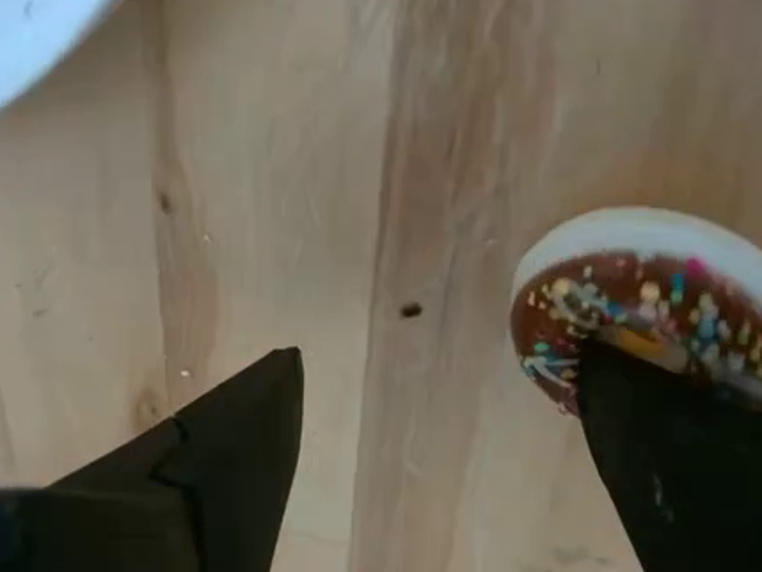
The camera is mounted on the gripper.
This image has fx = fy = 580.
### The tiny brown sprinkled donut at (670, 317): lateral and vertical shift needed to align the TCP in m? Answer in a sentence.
The in-plane displacement between the gripper axis and the tiny brown sprinkled donut at (670, 317) amounts to 0.037 metres to the right and 0.014 metres up.

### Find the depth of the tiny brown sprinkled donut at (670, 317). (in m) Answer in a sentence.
The camera is separated from the tiny brown sprinkled donut at (670, 317) by 0.094 metres.

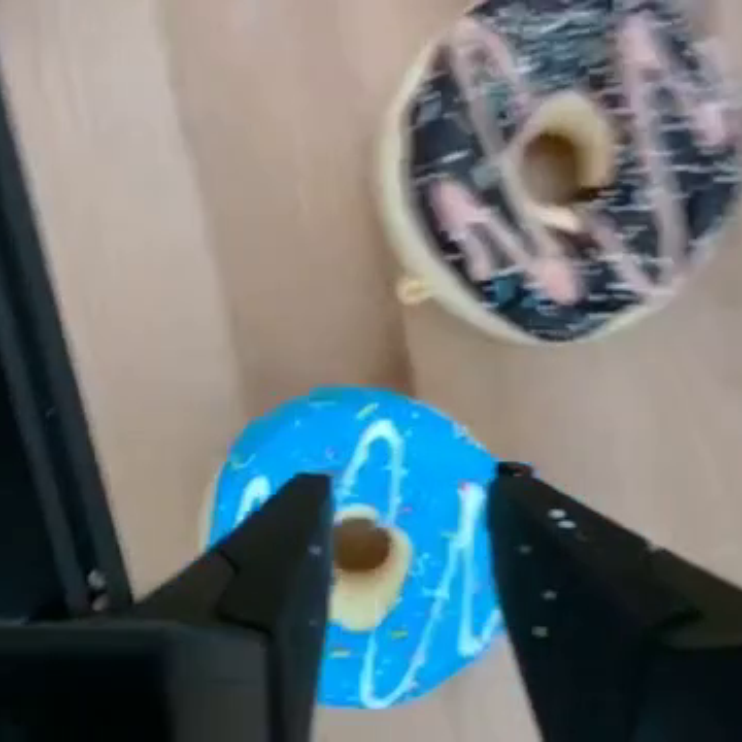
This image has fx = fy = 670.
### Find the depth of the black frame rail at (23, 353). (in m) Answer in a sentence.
The camera is separated from the black frame rail at (23, 353) by 0.180 metres.

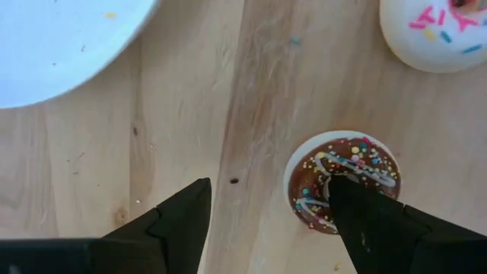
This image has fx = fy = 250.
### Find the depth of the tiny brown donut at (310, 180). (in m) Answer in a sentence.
The camera is separated from the tiny brown donut at (310, 180) by 0.111 metres.

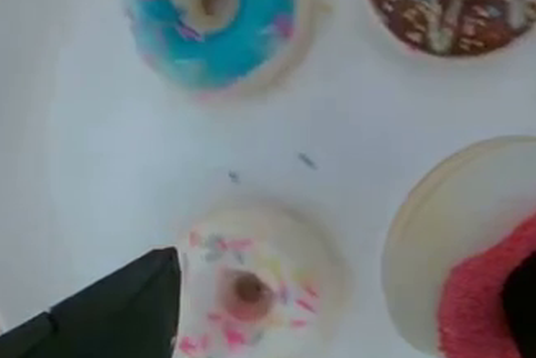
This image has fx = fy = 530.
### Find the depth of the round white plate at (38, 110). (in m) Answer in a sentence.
The camera is separated from the round white plate by 0.154 metres.

